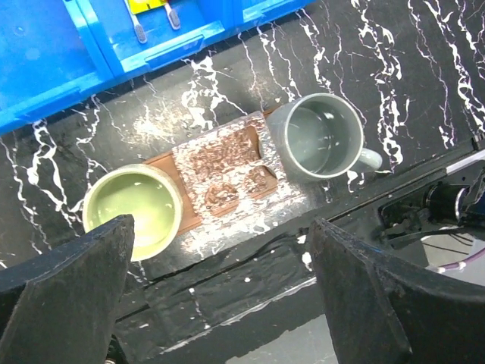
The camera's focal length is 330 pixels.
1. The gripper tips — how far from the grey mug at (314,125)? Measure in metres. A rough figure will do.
approx. 0.32 metres
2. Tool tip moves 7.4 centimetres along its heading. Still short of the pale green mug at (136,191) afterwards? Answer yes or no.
yes
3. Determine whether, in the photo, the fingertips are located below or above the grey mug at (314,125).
below
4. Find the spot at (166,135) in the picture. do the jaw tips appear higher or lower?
lower
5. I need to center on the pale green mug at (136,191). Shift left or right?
left
